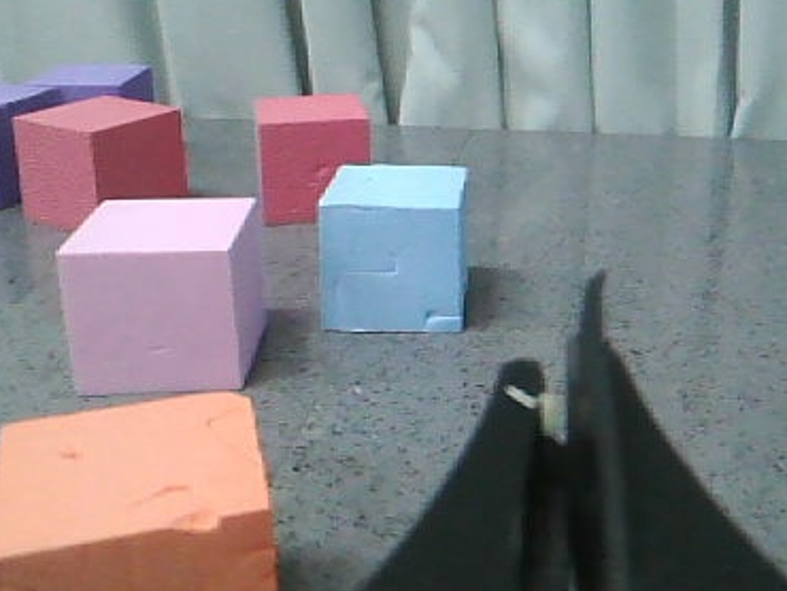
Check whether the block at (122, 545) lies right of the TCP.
no
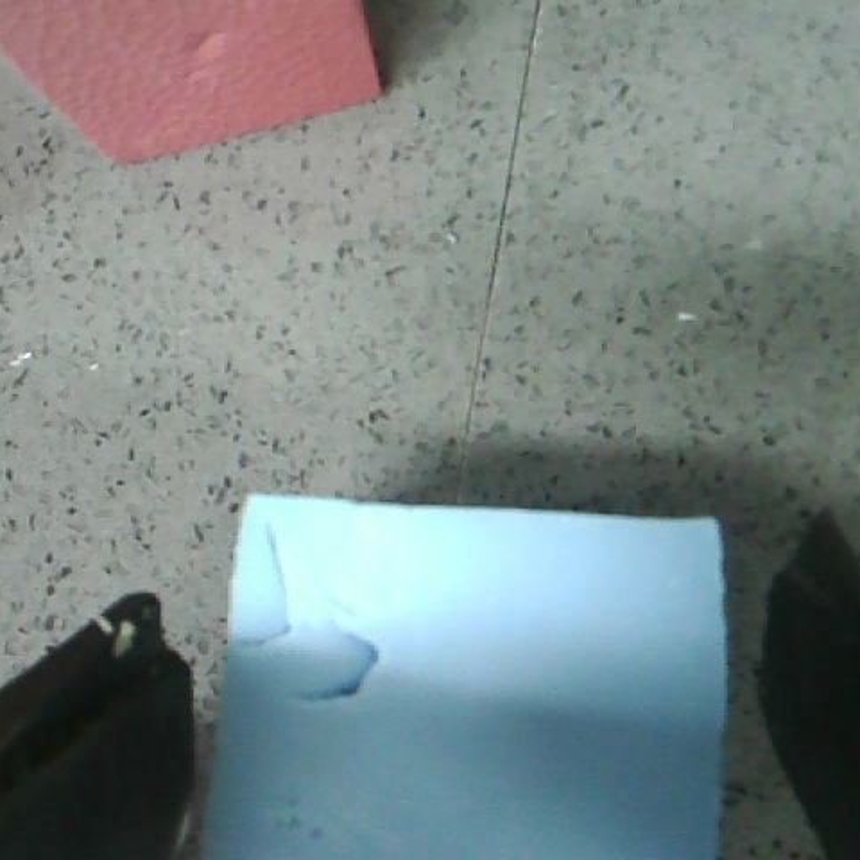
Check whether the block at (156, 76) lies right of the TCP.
no
